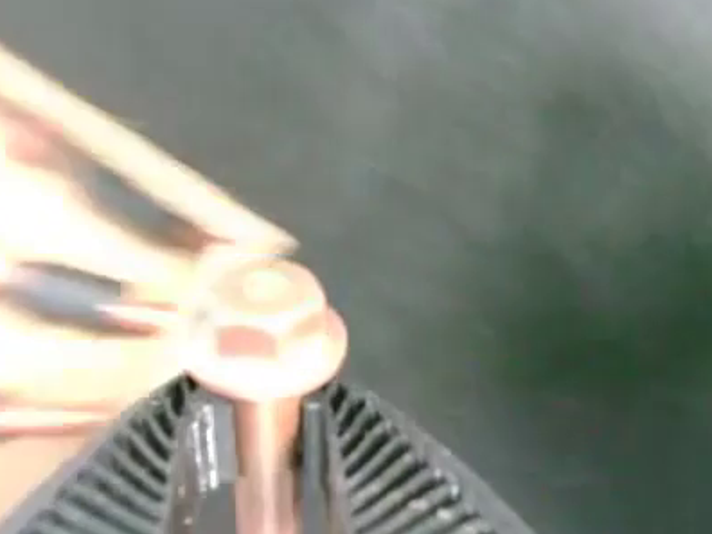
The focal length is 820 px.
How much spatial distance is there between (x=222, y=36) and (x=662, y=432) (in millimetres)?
168

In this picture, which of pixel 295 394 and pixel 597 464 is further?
pixel 597 464

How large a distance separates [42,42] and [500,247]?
0.490 feet

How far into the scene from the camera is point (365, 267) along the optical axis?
238 millimetres

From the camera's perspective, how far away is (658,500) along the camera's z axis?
0.233m

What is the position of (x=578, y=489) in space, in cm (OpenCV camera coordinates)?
(6.4, 6.4, 23.7)

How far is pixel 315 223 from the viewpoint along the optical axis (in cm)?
23.9

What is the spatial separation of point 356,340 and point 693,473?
10.0 centimetres

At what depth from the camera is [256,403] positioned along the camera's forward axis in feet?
0.373

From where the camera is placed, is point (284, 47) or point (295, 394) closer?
point (295, 394)

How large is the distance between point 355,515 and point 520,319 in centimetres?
14.8

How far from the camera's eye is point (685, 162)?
22.2cm

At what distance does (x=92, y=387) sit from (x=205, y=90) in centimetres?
9.5

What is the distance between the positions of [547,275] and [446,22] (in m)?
0.076

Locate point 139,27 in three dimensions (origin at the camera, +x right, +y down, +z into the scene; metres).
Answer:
(-0.064, -0.070, 0.239)

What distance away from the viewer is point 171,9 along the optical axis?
0.237 meters

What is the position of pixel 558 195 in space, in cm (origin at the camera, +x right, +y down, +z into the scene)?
(5.6, -2.0, 22.8)

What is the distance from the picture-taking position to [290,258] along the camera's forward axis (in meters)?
0.241

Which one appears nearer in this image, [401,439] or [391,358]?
[401,439]

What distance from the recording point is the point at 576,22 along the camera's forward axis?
222 mm

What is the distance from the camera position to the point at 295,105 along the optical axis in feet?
0.772
